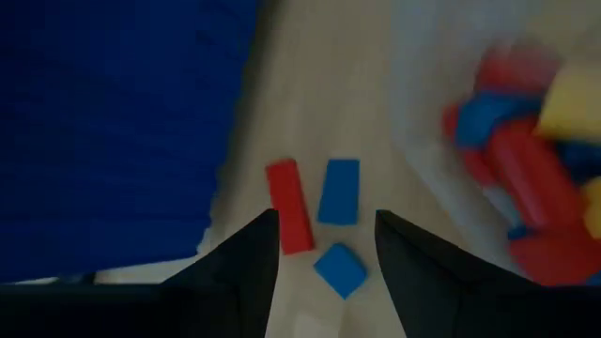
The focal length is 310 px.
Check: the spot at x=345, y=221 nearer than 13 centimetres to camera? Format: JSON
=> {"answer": false}
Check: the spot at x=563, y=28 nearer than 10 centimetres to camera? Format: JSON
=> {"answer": false}
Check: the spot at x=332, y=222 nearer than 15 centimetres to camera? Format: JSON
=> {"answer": false}
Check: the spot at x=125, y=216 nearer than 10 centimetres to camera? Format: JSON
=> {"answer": false}
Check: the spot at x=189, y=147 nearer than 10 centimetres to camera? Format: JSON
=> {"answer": false}
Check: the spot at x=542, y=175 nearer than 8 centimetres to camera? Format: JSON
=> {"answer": false}
